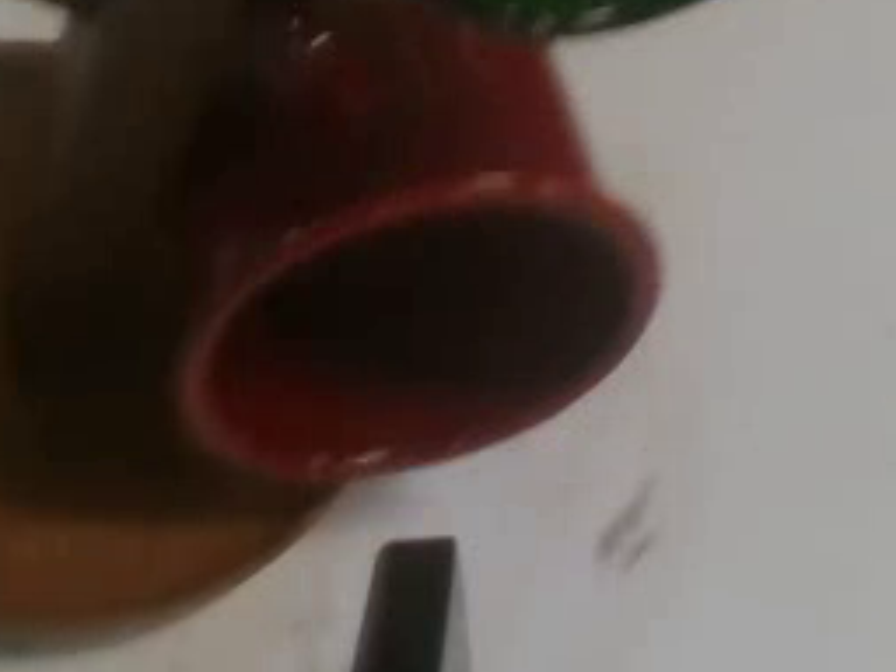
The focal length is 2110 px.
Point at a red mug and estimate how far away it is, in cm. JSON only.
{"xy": [421, 278], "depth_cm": 47.3}
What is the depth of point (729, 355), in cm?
54.5
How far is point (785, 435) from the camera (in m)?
0.538
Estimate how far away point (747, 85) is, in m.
0.597
